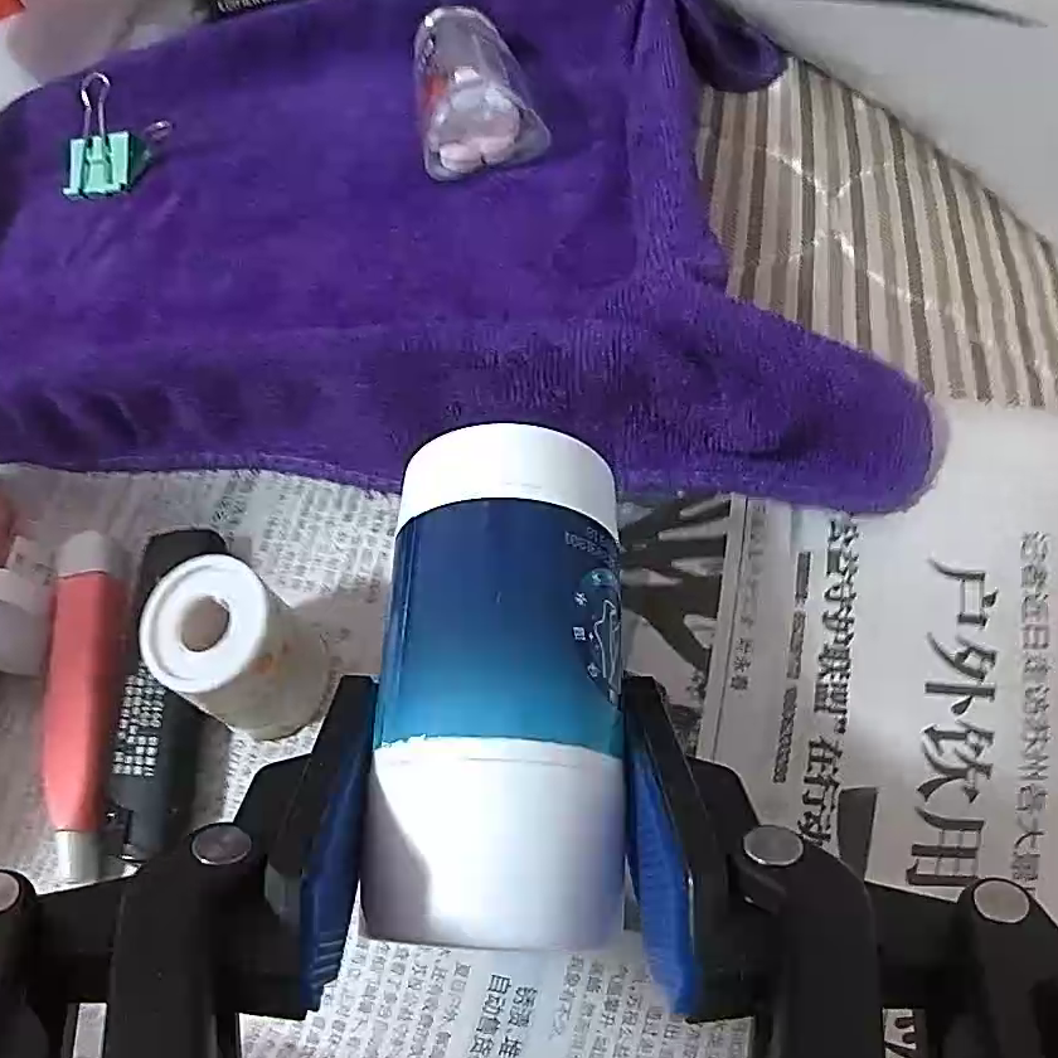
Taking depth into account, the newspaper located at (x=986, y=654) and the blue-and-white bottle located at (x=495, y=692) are 4 inches apart.
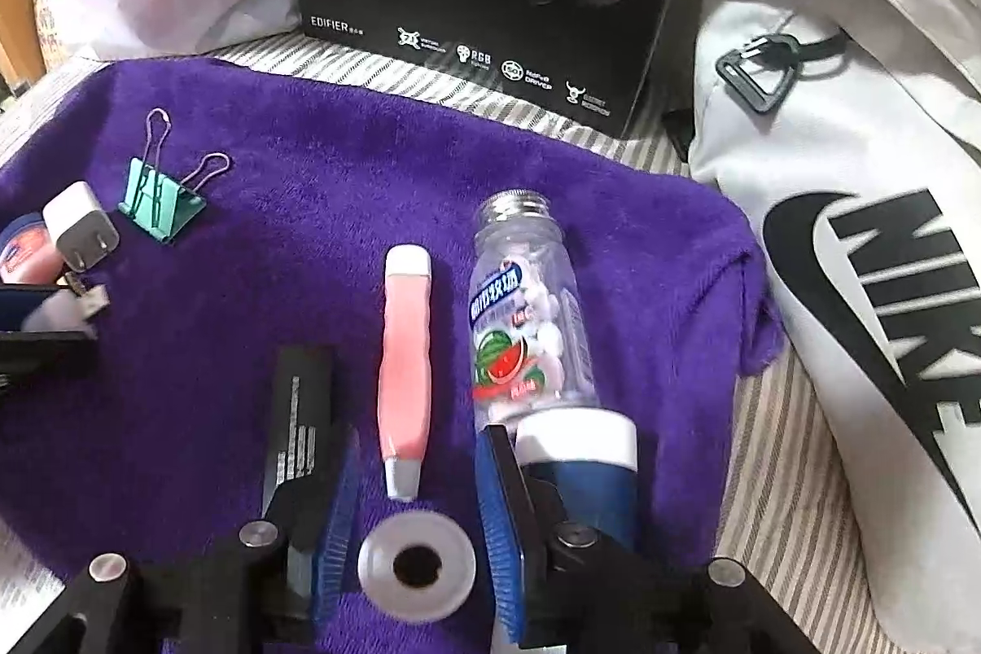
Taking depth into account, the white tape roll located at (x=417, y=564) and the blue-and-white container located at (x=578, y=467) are 2 inches apart.
